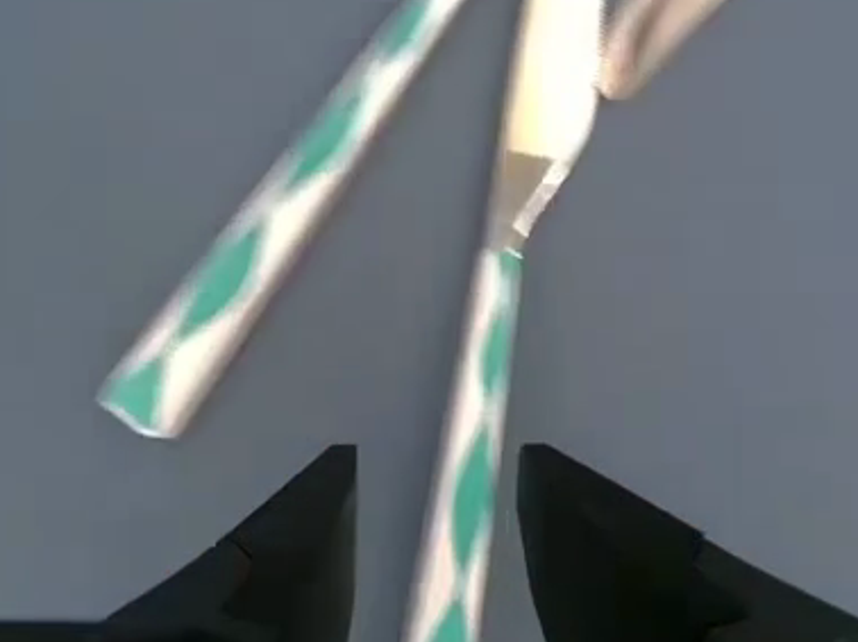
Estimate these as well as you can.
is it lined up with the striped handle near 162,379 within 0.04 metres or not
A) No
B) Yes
A) No
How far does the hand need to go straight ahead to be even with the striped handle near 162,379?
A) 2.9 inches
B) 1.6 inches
B) 1.6 inches
